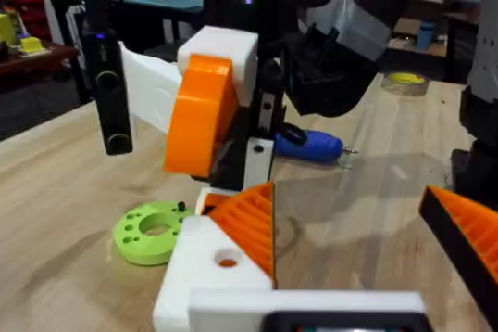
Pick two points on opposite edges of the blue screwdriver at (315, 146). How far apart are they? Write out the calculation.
True size ≈ 4.5 cm
Endpoints: (314, 160), (318, 131)
Size in pixels = √((318 - 314)² + (160 - 131)²) = 29 px
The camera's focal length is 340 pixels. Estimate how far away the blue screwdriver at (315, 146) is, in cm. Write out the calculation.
Depth = focal length × true size / size in pixels = 340 × 4.5 / 29 = 52.8 cm
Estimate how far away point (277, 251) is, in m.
0.376
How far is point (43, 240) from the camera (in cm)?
38.0
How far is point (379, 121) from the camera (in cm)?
66.6
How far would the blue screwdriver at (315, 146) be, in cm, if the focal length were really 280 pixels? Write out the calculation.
Depth = focal length × true size / size in pixels = 280 × 4.5 / 29 = 43.4 cm
